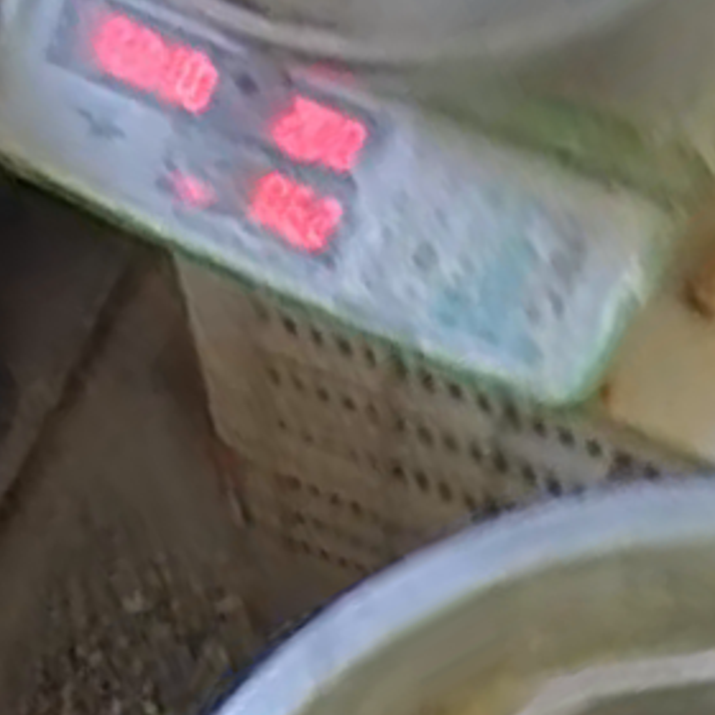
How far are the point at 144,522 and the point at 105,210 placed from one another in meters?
0.611

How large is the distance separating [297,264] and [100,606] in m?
0.639

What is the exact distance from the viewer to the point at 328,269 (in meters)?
0.787

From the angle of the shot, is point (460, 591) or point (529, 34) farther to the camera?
point (460, 591)

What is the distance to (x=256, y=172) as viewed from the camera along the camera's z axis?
2.596ft

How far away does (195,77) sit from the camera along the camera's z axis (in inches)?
31.37

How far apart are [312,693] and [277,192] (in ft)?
0.725

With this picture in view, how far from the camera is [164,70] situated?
79.8 cm

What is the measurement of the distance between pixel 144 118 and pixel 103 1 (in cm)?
5.4

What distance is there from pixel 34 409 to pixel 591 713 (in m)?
0.879

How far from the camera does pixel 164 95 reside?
803 mm

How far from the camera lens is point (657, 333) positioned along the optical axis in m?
0.830

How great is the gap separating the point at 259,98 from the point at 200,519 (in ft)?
2.098

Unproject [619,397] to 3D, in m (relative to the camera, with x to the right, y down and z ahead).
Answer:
(0.123, 0.019, 0.829)

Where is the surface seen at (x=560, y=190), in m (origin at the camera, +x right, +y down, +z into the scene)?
(0.087, -0.071, 0.757)

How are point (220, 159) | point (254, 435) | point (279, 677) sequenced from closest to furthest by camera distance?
1. point (279, 677)
2. point (220, 159)
3. point (254, 435)

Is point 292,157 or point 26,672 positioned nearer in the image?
point 292,157

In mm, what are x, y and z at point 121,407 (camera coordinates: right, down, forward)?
(-185, 39, 1394)

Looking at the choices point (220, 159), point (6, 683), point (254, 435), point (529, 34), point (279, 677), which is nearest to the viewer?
point (529, 34)

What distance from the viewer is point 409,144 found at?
0.777m

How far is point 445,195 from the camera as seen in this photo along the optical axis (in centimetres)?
76.9

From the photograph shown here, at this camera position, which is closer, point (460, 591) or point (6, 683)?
point (460, 591)

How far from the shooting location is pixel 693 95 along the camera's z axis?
79.0cm
